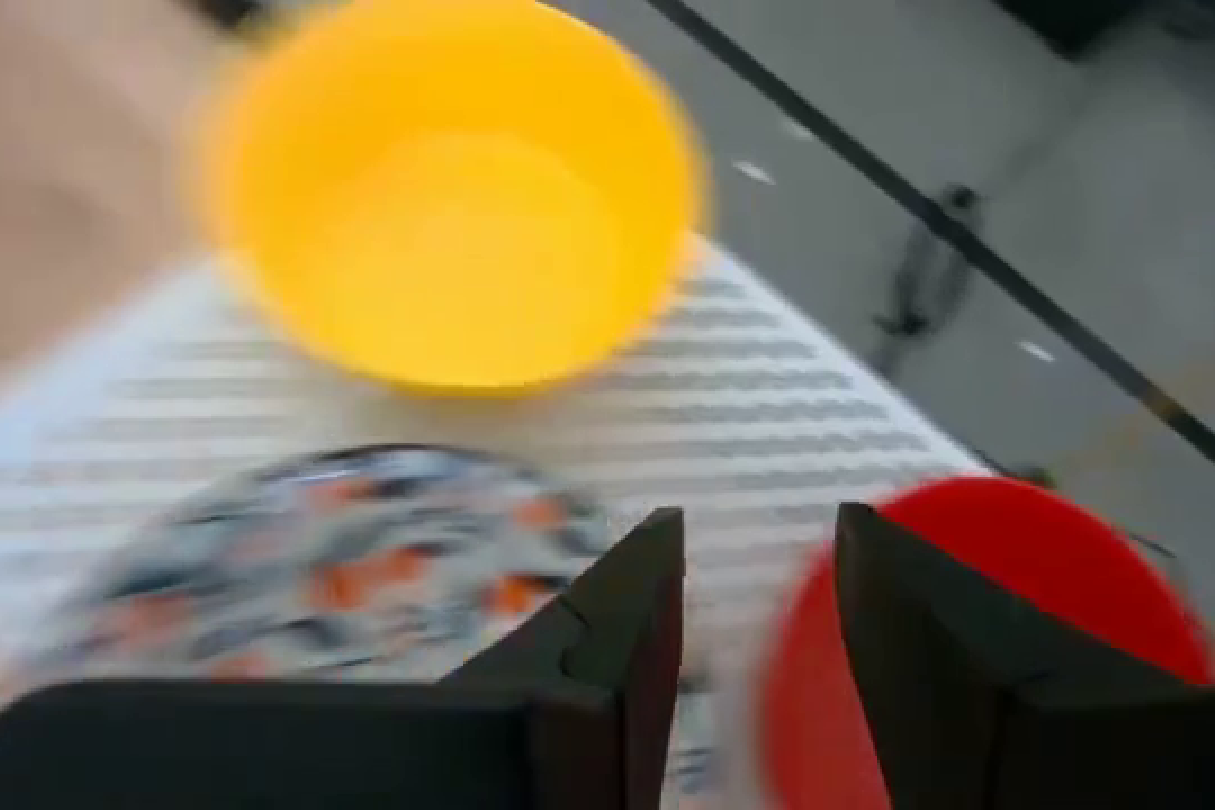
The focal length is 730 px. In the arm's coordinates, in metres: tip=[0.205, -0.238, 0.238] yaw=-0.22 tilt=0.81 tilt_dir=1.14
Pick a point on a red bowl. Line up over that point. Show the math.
Red bowl: at (1036, 559)
Spot straight below the gripper: (643, 629)
Offset right in the image ≈ 0.100 m
Offset up in the image ≈ 0.016 m
Image right, in the arm's axes = (cos(yaw), sin(yaw)) = (cos(-0.22), sin(-0.22)) = (0.976, -0.218)
Image up, in the arm's axes = (-sin(yaw), cos(yaw)) = (0.218, 0.976)
Move = offset right × image right + offset up × image up = 0.100 × (0.976, -0.218) + 0.016 × (0.218, 0.976) = (0.101, -0.006) m
Target = tip + move = (0.205, -0.238) + (0.101, -0.006) = (0.306, -0.244) m
Distance to move = √(0.101² + (-0.006)²) = 0.101 m
Already lined up (within 0.02 m)? 0.101 ≥ 0.02, so no
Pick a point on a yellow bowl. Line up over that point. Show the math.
Yellow bowl: at (457, 192)
Spot straight below the gripper: (643, 629)
Offset right in the image ≈ -0.064 m
Offset up in the image ≈ 0.127 m
Image right, in the arm's axes = (cos(yaw), sin(yaw)) = (cos(-0.22), sin(-0.22)) = (0.976, -0.218)
Image up, in the arm's axes = (-sin(yaw), cos(yaw)) = (0.218, 0.976)
Move = offset right × image right + offset up × image up = -0.064 × (0.976, -0.218) + 0.127 × (0.218, 0.976) = (-0.035, 0.138) m
Target = tip + move = (0.205, -0.238) + (-0.035, 0.138) = (0.170, -0.100) m
Distance to move = √((-0.035)² + 0.138²) = 0.142 m
Already lined up (within 0.02 m)? 0.142 ≥ 0.02, so no
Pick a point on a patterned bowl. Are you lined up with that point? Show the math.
Patterned bowl: at (298, 552)
Spot straight below the gripper: (643, 629)
Offset right in the image ≈ -0.083 m
Offset up in the image ≈ 0.010 m
Image right, in the arm's axes = (cos(yaw), sin(yaw)) = (cos(-0.22), sin(-0.22)) = (0.976, -0.218)
Image up, in the arm's axes = (-sin(yaw), cos(yaw)) = (0.218, 0.976)
Move = offset right × image right + offset up × image up = -0.083 × (0.976, -0.218) + 0.010 × (0.218, 0.976) = (-0.079, 0.028) m
Target = tip + move = (0.205, -0.238) + (-0.079, 0.028) = (0.126, -0.210) m
Distance to move = √((-0.079)² + 0.028²) = 0.084 m
Lined up (within 0.02 m)? 0.084 ≥ 0.02, so no
